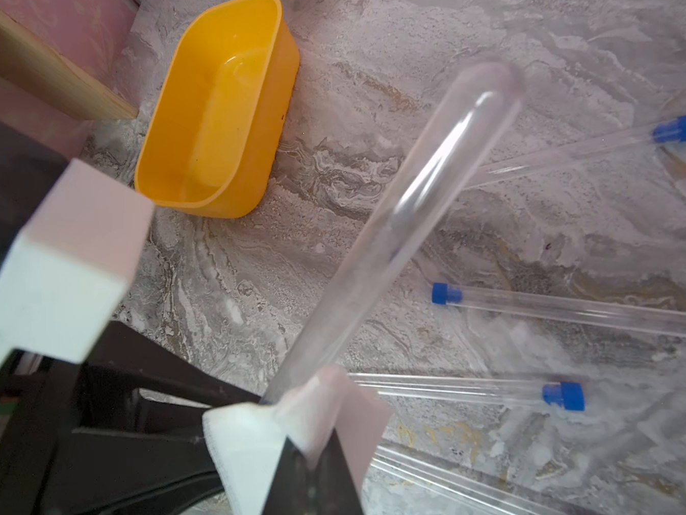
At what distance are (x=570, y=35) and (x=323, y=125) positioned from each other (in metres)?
0.22

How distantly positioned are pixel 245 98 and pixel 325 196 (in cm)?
19.2

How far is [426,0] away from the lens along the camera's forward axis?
1.201 feet

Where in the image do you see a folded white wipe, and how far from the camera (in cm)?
[256, 449], 11.0 cm

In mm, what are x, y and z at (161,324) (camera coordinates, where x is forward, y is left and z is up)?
(395, 221, -76)

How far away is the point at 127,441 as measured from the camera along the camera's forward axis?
10.4cm

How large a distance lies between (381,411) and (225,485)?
61mm

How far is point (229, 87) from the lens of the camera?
452 mm

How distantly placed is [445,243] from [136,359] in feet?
0.79

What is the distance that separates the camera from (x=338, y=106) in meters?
0.38

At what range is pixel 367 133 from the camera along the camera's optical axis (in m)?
0.35

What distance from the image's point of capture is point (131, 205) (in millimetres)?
76

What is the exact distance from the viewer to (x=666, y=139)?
0.827ft

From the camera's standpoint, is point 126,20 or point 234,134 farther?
point 126,20

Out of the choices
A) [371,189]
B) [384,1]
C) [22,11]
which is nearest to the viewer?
[371,189]

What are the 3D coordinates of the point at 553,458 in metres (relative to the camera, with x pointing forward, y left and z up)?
(0.237, -0.132, -0.119)

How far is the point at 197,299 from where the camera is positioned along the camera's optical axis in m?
0.38

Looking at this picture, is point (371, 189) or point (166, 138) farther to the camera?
point (166, 138)
